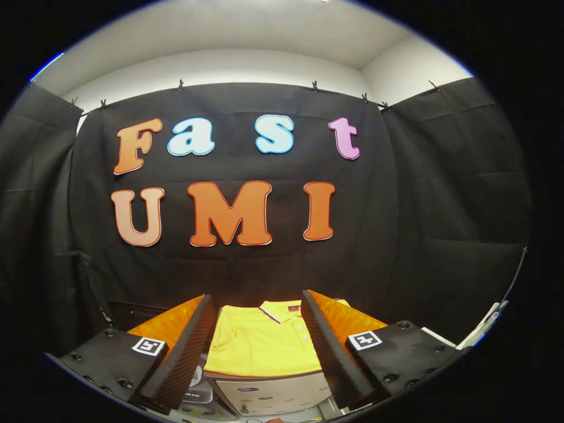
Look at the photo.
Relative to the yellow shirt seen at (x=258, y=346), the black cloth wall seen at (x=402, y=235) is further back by 68 cm.
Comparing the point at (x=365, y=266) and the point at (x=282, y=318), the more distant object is the point at (x=365, y=266).
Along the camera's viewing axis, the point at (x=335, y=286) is 97 cm out.
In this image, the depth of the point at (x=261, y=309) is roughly 50 cm.
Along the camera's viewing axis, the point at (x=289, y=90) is 97 cm out.
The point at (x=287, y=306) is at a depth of 53 cm.
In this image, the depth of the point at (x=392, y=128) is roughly 105 cm.
